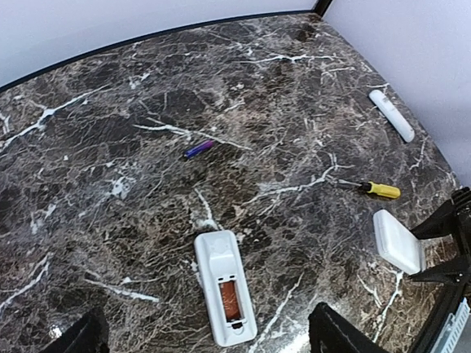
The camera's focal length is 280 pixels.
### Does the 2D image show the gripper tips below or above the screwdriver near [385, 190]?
below

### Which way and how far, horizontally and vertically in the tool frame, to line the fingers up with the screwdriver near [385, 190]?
right: 30.6 centimeters; down: 10.3 centimeters

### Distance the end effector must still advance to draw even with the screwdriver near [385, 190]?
30.2 centimeters

